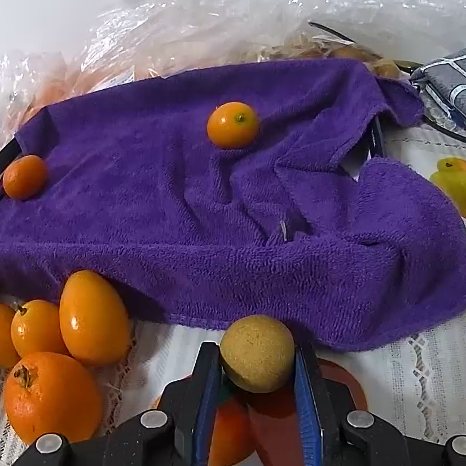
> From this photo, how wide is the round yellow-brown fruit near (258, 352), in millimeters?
24 mm
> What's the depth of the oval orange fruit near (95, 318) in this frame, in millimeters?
125 mm
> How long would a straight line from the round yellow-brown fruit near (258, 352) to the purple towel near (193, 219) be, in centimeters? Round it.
9 cm
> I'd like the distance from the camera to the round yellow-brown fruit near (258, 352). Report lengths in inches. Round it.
4 in
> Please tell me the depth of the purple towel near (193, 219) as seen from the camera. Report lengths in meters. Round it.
0.18 m
